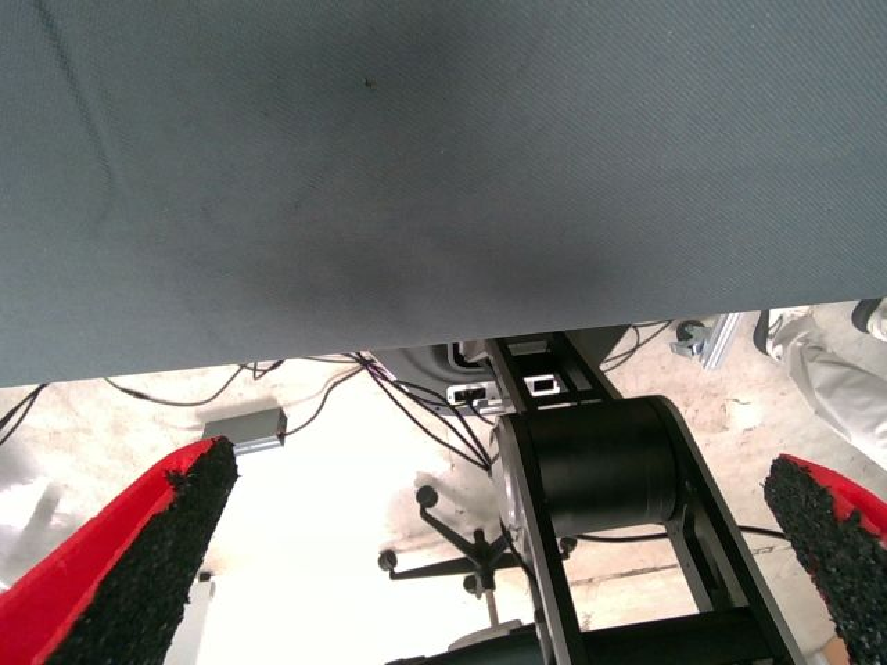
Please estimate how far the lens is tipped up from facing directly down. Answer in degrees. Approx. 38°.
